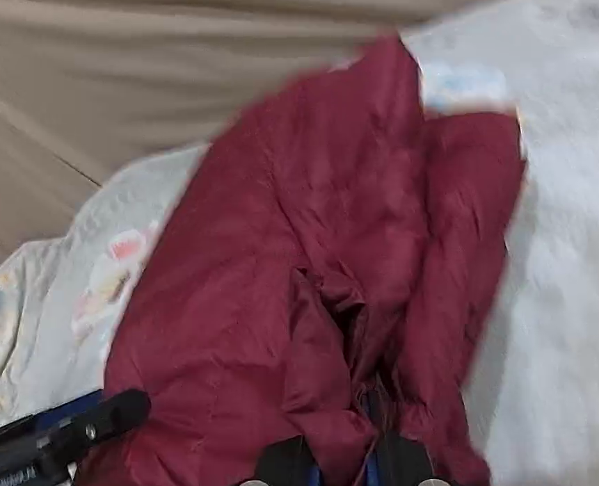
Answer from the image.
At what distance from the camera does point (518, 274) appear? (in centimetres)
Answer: That's 21.8 centimetres.
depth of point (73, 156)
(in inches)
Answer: The camera is 29.4 inches from point (73, 156).
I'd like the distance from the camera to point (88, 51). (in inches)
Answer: Roughly 22.9 inches from the viewpoint.
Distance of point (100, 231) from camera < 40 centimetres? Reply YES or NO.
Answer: NO
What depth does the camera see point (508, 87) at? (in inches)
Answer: Estimated at 14.4 inches.
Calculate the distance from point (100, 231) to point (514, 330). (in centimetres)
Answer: About 70.8 centimetres.
